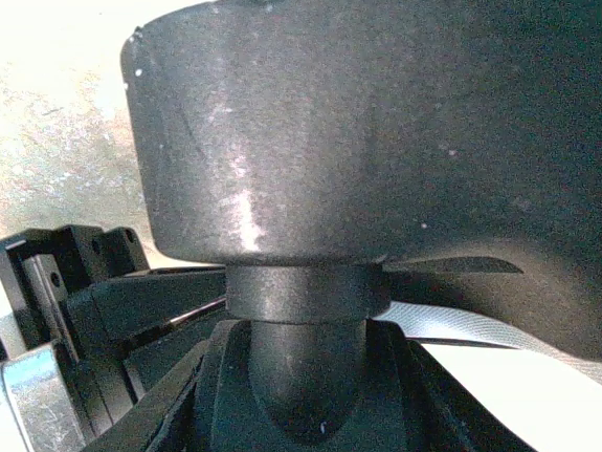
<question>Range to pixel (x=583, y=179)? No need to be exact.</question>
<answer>0.06 m or so.</answer>
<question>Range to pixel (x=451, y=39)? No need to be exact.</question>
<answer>0.06 m or so.</answer>
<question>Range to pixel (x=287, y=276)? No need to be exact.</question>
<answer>0.07 m or so.</answer>
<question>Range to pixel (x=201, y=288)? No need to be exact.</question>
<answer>0.15 m or so.</answer>
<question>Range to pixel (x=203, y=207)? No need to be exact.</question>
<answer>0.06 m or so.</answer>
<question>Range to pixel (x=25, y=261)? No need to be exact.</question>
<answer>0.15 m or so.</answer>
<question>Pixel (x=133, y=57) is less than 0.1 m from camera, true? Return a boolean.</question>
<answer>True</answer>
